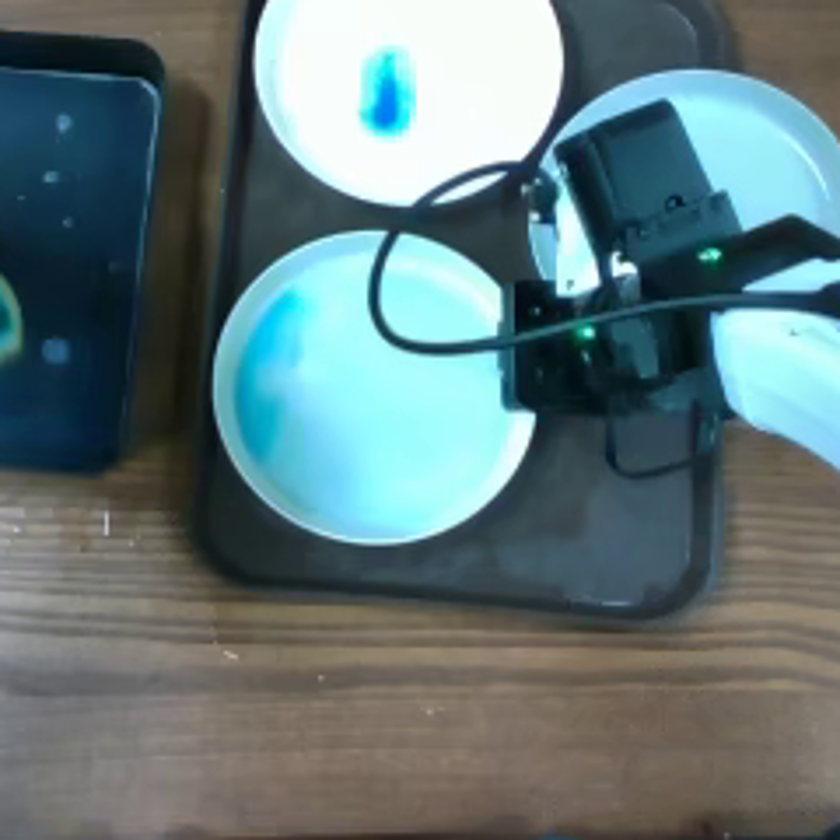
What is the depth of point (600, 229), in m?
0.742
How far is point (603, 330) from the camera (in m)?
0.773
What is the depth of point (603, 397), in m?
0.814
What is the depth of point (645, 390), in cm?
78.2
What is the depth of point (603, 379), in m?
0.792
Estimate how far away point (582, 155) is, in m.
0.737
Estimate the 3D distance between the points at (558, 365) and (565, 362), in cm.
0.4
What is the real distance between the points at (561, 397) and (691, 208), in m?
0.142
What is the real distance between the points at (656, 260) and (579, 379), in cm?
12.0
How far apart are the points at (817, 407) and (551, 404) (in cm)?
23.3
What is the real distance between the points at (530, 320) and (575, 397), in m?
0.046
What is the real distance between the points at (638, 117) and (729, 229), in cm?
6.4
